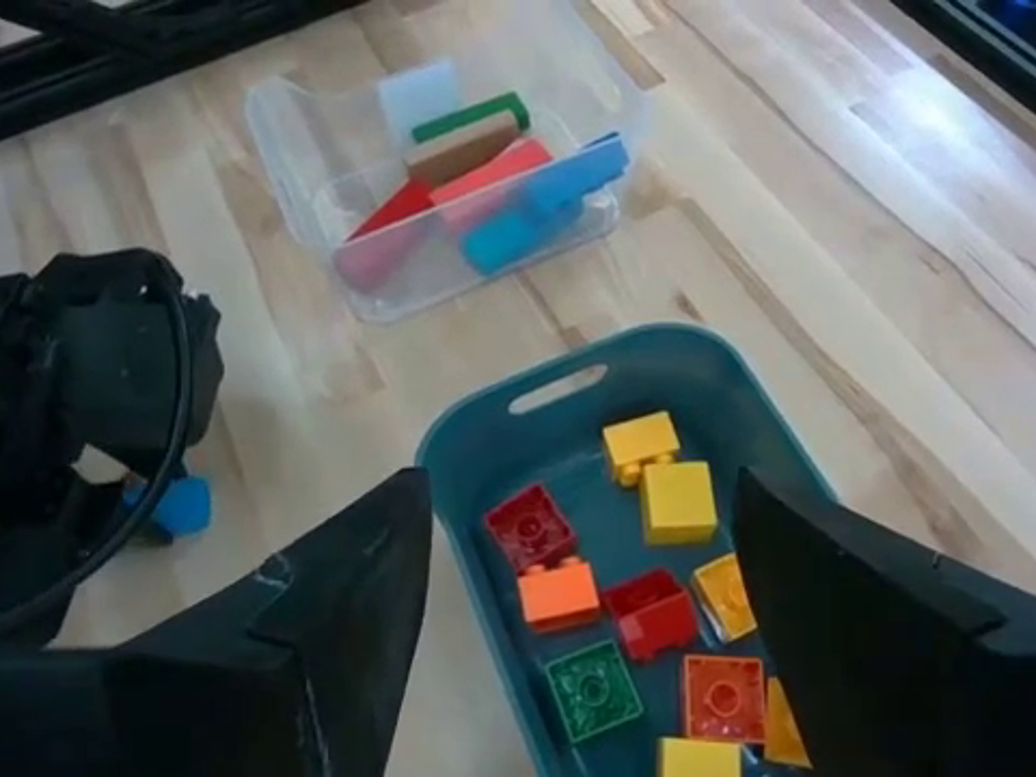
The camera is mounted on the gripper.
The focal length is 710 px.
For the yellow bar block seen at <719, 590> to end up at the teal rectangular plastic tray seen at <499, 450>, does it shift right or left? left
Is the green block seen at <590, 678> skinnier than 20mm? nope
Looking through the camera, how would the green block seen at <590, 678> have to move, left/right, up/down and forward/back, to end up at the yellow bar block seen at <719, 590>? 58mm to the right, then 34mm up, then 11mm forward
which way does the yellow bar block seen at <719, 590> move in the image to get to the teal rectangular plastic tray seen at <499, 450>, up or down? up
